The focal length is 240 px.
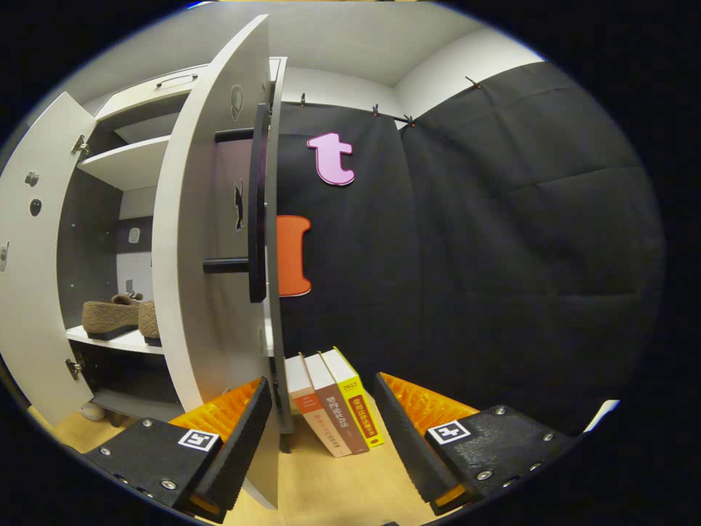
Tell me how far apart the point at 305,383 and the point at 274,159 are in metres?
0.466

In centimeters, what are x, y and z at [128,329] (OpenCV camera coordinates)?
(-48.6, 16.9, 32.1)

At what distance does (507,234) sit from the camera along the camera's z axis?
2.280 ft

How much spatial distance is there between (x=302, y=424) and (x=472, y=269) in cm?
82.5

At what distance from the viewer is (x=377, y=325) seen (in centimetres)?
93.8

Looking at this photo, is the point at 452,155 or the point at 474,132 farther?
the point at 452,155

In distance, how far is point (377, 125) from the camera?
43.07 inches

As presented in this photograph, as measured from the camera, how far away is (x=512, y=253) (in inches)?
26.53

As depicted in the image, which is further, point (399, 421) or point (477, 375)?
point (477, 375)

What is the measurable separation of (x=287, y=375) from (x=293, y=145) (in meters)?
1.006

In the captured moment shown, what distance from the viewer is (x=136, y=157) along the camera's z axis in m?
0.315

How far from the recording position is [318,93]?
3.491 ft

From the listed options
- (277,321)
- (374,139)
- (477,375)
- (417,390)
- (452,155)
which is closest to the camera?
(417,390)

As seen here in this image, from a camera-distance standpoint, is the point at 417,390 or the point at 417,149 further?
the point at 417,149

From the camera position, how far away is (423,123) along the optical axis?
102.3 cm

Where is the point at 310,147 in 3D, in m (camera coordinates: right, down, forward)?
(-0.161, -0.595, 0.931)

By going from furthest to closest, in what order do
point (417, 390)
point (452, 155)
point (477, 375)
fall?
point (452, 155)
point (477, 375)
point (417, 390)

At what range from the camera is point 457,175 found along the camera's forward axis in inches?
34.65

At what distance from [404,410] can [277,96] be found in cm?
59.7

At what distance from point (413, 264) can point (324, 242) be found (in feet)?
1.348

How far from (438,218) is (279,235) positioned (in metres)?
0.694

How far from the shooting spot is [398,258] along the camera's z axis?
0.999 m

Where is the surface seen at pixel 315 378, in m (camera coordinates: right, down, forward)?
(-0.061, 0.254, 0.396)
